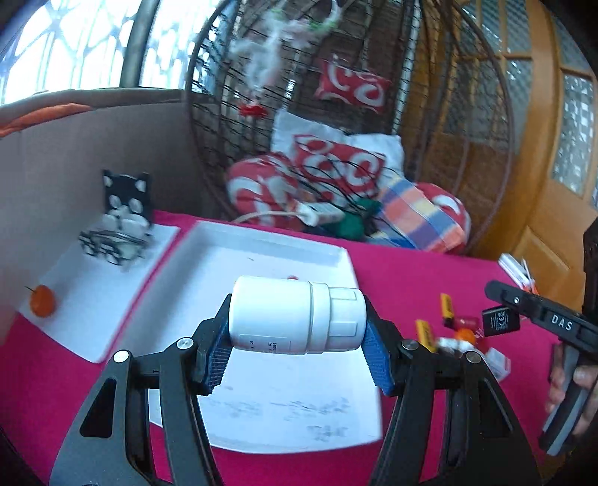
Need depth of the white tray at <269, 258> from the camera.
About 38.5 centimeters from the camera.
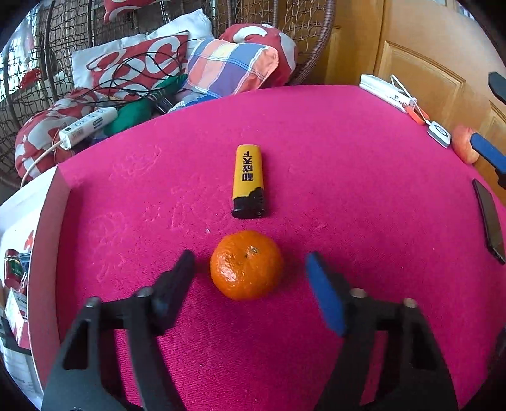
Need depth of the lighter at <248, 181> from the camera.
About 15.4 centimeters from the camera.
